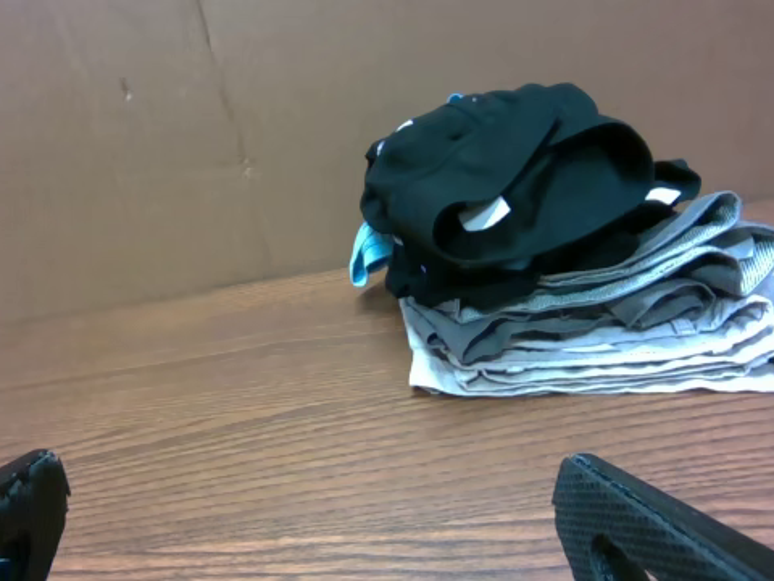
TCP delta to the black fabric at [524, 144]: 14.5 centimeters to the right, 1.3 centimeters up, 29.3 centimeters forward
